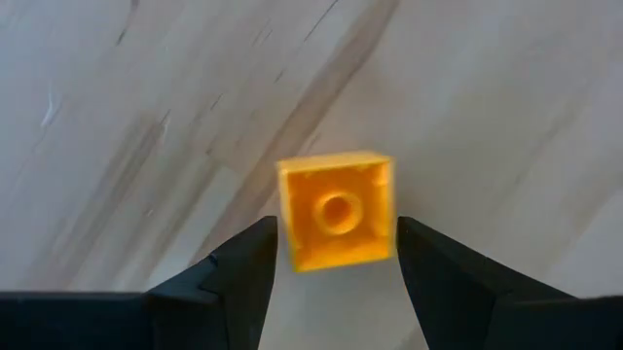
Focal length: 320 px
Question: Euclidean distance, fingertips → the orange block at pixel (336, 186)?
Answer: The gap is 0.8 in.

